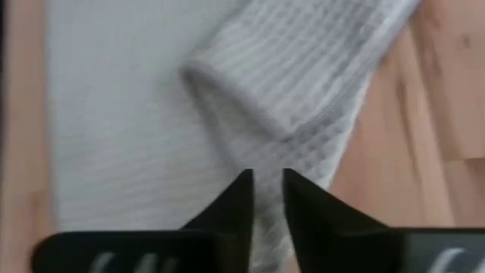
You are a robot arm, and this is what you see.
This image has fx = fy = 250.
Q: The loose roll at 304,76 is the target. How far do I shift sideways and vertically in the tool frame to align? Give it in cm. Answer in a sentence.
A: To line the gripper up with the loose roll at 304,76 in its own frame, it should move 1.9 cm to the right and 4.1 cm up.
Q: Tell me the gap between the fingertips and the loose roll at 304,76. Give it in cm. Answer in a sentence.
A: The Euclidean distance from the gripper fingertips to the loose roll at 304,76 is 5.7 cm.
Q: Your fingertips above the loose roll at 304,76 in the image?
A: No.
